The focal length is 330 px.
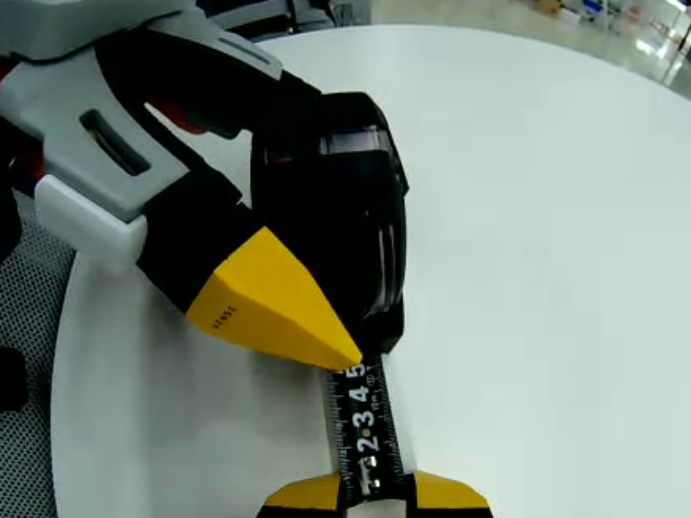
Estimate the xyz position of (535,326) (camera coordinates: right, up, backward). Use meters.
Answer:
(0.093, -0.031, -0.142)

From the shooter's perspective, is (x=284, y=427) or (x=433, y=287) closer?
(x=284, y=427)

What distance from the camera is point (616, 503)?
89mm

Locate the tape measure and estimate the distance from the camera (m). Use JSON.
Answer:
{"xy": [334, 222], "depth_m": 0.089}

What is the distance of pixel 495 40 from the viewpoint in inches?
12.77

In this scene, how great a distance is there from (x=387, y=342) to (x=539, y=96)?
0.916 feet

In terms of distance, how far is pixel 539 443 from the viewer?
11.3 cm

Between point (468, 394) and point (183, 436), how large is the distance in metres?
0.134

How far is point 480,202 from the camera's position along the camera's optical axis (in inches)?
7.18

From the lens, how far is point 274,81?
4.90 inches

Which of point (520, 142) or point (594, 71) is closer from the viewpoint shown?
point (520, 142)

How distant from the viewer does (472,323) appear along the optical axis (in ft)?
0.477

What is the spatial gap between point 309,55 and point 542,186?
259 millimetres

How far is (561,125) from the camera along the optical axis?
0.226m

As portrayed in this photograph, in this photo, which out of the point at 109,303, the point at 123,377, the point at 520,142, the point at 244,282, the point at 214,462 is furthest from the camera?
the point at 520,142

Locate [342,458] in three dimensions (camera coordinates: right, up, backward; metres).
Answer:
(-0.002, -0.070, -0.103)

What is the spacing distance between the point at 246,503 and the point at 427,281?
0.442ft

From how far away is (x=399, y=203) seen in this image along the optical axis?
0.296 feet
